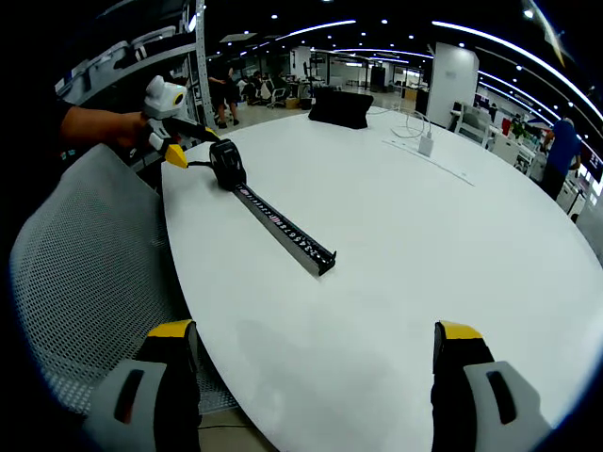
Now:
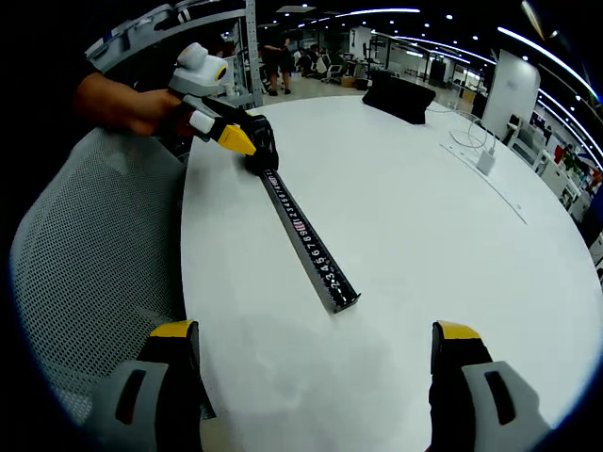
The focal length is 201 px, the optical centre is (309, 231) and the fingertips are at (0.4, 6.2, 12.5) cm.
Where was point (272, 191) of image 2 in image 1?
[247, 201]
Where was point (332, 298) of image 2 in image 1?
[314, 262]
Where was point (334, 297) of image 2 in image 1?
[316, 261]
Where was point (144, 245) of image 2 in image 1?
[136, 255]
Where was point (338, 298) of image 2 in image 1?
[320, 262]
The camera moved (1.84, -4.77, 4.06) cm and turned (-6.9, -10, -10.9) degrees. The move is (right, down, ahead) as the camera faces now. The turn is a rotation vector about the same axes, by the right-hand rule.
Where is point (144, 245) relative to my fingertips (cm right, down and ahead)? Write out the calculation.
In image 1: (136, 255)
Lens distortion: large, but it mostly cancels out here
With the camera's turn undone = (136, 255) rotated by (6.9, 10, 10.9) degrees = (190, 203)
Parallax in x = 190 - 144 = 46 px
Pixels from centre = 190 - 309 = -119 px
Depth = (focal length * move right - pixels from centre * move ahead) / parallax = (201 * 1.84 - (-119) * 4.06) / 46 = (369.84 - (-483.14)) / 46 = 852.98 / 46 = 18.5 cm
Right of the camera: about -20.4 cm
Down from the camera: about 1.7 cm
From the fingertips = (right, down, depth) - fingertips = (-20.4, 1.7, 18.5) - (0.4, 6.2, 12.5) = (-20.8, -4.5, 6.0) cm
Between the fingers? no
